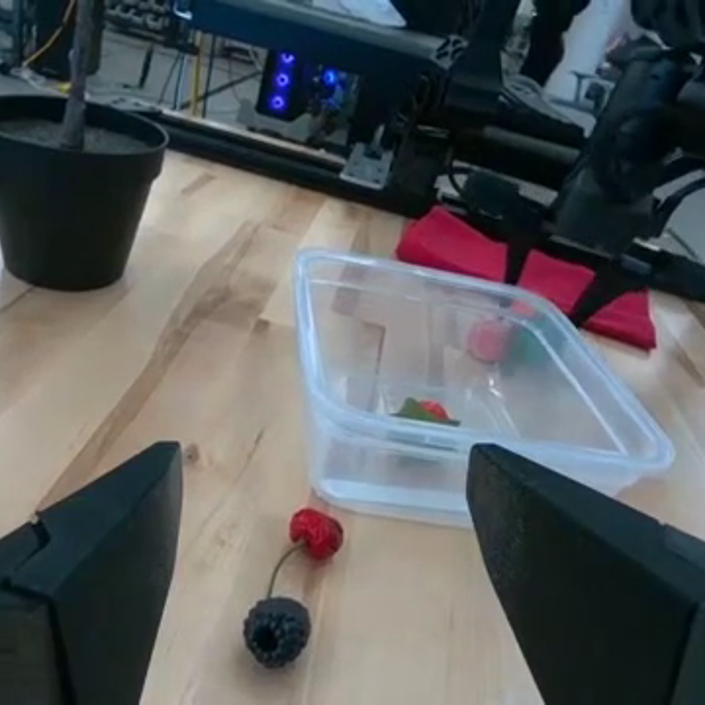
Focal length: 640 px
**Question:** How much should the end effector move right or left, up or down, and forward or back to get to the dark berry at pixel (x=275, y=625)?
A: 0 in left, then 4 in up, then 3 in forward B: 0 in left, then 4 in down, then 3 in forward
**Answer:** B

**Question:** which way to nudge the arm for the potted plant, left or right
A: left B: right
**Answer:** A

**Question:** How far forward is the potted plant, measured from the fingertips along where the gripper points?
A: 5 in B: 3 in C: 11 in
**Answer:** C

